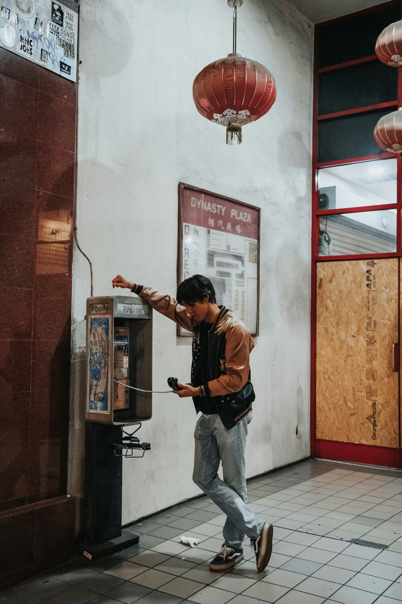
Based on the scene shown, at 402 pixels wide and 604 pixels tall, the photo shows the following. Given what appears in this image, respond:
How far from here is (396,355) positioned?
20.3 feet

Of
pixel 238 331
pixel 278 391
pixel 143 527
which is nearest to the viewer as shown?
pixel 238 331

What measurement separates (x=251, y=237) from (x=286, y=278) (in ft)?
2.99

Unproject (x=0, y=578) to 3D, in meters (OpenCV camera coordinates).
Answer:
(-1.16, 1.59, 3.05)

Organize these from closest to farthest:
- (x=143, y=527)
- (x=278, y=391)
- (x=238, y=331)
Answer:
(x=238, y=331) < (x=143, y=527) < (x=278, y=391)

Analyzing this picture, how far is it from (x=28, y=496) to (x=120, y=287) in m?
1.51

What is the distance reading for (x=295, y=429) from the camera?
638 cm

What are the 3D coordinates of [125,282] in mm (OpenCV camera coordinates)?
(-520, -134, 3627)

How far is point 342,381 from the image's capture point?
21.5ft

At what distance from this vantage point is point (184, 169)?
477 cm

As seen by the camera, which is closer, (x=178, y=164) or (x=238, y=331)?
(x=238, y=331)

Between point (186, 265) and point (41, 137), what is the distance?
1.74 meters

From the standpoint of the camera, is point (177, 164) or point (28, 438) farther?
point (177, 164)

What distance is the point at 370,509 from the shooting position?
4.58 metres

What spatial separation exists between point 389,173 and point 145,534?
4953 millimetres

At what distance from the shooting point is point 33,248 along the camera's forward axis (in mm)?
3402

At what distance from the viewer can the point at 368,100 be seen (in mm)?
6633

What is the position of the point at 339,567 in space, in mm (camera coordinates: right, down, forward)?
(880, 1694, 3379)

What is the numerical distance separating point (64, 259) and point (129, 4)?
2203mm

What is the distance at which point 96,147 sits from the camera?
391cm

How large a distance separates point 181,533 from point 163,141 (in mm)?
3166

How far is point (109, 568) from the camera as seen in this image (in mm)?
3336

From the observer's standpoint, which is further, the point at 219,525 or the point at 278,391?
the point at 278,391
